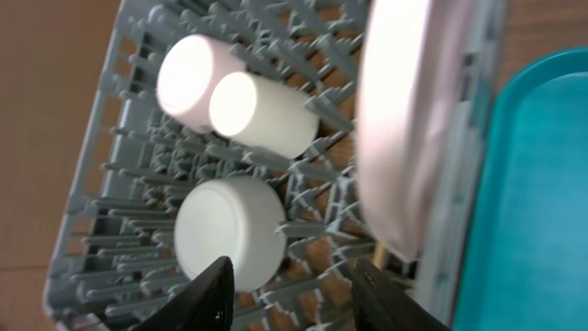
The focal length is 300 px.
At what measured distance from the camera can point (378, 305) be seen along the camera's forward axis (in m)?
0.068

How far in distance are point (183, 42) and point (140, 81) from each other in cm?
18.3

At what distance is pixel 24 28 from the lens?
0.461m

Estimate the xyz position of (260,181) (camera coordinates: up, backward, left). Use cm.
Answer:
(-1.8, -30.4, 3.1)

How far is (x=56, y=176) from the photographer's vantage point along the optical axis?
53.4 cm

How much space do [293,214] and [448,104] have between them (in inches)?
7.54

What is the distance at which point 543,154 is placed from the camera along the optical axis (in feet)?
0.730

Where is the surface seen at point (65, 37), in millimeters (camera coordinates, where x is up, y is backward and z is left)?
(217, -504, 386)

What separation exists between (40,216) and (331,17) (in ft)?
1.921

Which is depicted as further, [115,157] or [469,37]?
[115,157]

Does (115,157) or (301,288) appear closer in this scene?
(301,288)

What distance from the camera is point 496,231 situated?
0.231 m

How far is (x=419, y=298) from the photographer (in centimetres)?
16.4

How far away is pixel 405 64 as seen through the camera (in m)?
0.087

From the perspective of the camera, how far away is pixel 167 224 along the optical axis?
0.397 meters

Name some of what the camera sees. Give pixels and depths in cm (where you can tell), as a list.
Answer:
- bowl (230,229): 25.7 cm
- white plate (414,119)

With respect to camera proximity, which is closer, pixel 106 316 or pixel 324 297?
pixel 324 297

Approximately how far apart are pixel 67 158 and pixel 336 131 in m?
0.513
